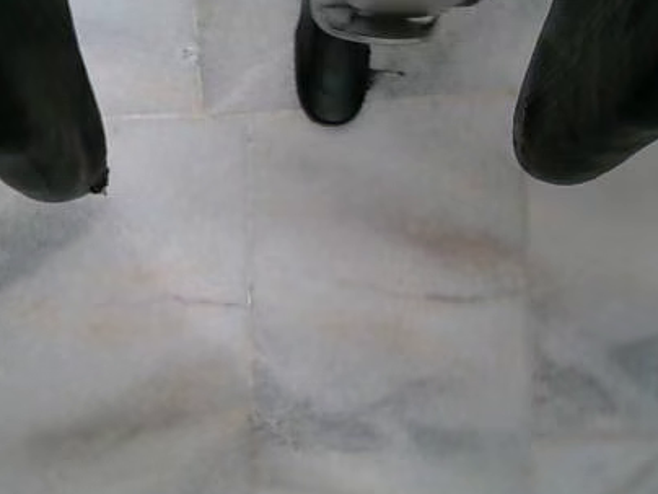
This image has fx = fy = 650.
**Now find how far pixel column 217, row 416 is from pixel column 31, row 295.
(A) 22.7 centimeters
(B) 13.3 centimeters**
(A)

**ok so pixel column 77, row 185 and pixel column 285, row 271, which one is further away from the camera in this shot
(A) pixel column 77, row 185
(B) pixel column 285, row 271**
(B)

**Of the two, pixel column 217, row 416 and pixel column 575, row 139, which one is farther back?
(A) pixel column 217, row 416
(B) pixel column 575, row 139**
(A)

